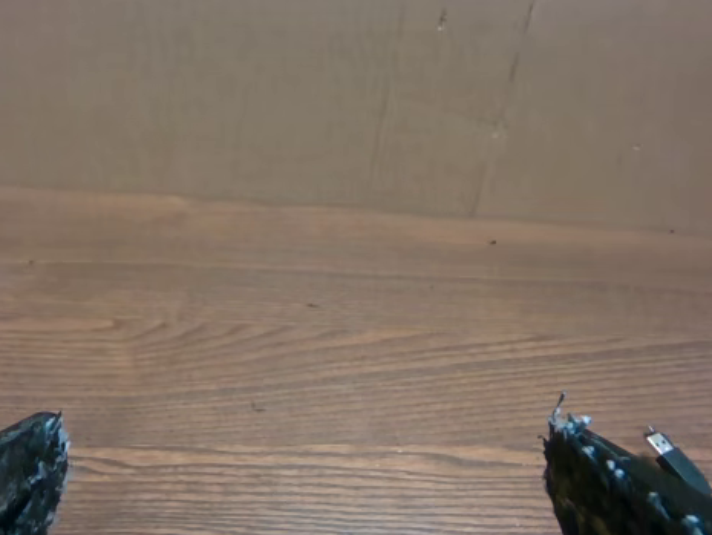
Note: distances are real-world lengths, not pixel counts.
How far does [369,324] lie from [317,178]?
0.254 m

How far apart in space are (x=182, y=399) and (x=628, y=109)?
2.059 ft

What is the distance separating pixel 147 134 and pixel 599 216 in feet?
1.983

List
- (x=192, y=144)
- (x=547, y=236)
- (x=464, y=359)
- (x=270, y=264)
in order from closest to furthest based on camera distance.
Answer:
1. (x=464, y=359)
2. (x=270, y=264)
3. (x=192, y=144)
4. (x=547, y=236)

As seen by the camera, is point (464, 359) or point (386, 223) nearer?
point (464, 359)

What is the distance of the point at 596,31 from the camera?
1.940ft

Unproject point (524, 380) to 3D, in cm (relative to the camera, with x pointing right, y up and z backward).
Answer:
(12.8, -8.7, -39.4)

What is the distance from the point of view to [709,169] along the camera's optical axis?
71.4 cm

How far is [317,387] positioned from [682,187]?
63.2cm

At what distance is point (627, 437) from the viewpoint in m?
0.360

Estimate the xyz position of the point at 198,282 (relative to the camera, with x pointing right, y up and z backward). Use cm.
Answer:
(-14.2, -1.4, -43.6)

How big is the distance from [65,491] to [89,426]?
0.043 m

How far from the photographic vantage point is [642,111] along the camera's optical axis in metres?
0.652

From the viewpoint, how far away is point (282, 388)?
0.342 metres

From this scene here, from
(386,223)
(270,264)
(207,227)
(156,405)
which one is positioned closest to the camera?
(156,405)

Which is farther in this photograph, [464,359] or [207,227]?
[207,227]

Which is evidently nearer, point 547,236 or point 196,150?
point 196,150

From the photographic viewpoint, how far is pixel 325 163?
0.607 m

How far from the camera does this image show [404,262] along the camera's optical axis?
1.741ft

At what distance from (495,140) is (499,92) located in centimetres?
5.7

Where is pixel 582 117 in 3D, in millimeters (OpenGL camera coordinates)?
(280, 187, -641)

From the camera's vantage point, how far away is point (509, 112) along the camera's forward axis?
0.620 meters

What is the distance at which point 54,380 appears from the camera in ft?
1.017
